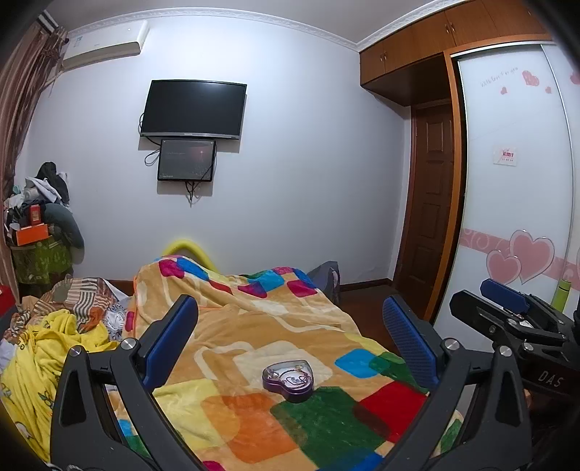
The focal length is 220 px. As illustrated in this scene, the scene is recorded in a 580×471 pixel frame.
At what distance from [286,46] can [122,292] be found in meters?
2.138

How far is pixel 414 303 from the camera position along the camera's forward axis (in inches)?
77.51

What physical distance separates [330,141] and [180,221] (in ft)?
4.495

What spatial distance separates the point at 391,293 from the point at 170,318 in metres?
2.446

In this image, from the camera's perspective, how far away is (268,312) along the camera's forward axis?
2.567 feet

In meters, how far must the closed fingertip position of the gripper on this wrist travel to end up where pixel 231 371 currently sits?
0.381

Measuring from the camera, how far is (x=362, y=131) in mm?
1860

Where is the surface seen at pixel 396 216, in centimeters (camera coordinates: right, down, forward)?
(114.6, -18.8, 223.4)

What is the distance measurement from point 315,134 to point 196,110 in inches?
37.70

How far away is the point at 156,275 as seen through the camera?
2.308ft

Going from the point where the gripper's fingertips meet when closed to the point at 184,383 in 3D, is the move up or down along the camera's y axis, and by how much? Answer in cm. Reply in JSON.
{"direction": "down", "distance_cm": 23.8}

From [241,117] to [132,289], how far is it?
129.0 cm

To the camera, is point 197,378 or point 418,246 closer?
point 197,378

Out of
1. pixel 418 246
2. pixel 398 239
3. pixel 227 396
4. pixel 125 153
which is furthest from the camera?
pixel 398 239

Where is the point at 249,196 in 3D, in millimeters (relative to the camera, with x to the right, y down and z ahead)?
(-308, -280, 1631)

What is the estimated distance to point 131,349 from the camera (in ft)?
0.202

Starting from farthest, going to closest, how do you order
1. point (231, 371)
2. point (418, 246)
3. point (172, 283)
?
1. point (418, 246)
2. point (172, 283)
3. point (231, 371)

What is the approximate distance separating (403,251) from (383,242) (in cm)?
24.9

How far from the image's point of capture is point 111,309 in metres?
0.622

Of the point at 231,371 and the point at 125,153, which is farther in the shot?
the point at 125,153

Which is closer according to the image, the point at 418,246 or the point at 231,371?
the point at 231,371

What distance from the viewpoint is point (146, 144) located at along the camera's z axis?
1.261 metres

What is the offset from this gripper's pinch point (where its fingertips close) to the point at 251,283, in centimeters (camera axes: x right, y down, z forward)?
(-18.3, 19.4, 87.6)

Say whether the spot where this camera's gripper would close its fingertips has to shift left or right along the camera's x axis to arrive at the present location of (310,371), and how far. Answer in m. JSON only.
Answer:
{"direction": "right", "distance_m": 0.040}

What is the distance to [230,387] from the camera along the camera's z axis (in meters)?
0.320

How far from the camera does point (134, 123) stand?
3.870 ft

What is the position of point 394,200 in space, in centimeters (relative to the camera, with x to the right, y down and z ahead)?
(110.0, -34.9, 217.5)
